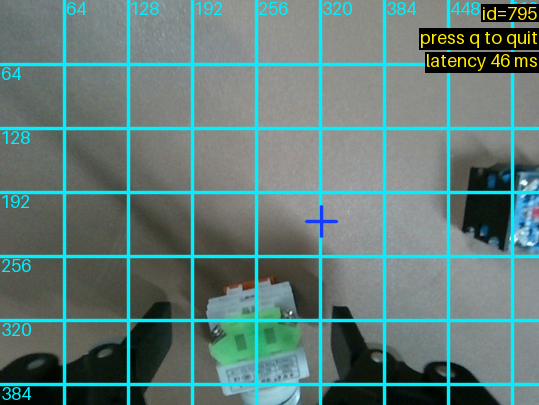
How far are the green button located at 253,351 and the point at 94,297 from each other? Looks like 78 mm.
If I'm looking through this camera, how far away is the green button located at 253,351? The green button located at 253,351 sits about 129 mm away.
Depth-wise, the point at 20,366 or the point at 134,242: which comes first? Pretty sure it's the point at 20,366.
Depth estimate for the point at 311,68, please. That's 136 mm.
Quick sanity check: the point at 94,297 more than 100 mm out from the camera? yes
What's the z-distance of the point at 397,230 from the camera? Approximately 155 mm.
